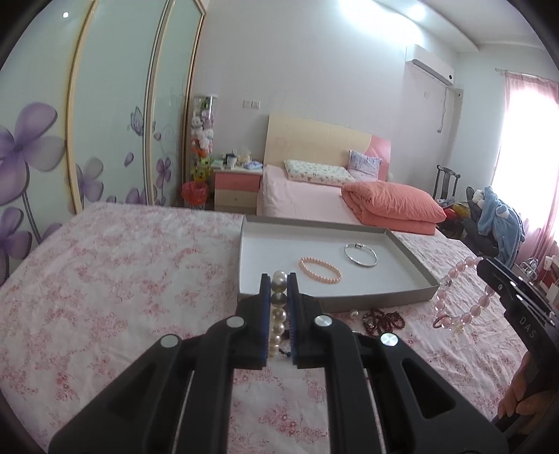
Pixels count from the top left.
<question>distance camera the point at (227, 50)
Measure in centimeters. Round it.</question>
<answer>Depth: 162cm.</answer>
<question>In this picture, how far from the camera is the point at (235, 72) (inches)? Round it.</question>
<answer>About 69in.</answer>
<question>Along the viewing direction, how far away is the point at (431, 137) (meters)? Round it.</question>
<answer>About 2.24m.</answer>
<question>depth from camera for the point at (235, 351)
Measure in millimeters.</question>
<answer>Looks like 63mm.</answer>
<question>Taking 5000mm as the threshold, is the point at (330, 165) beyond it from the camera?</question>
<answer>No</answer>
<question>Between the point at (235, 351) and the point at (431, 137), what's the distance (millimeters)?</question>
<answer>Around 3328mm, point to point.</answer>
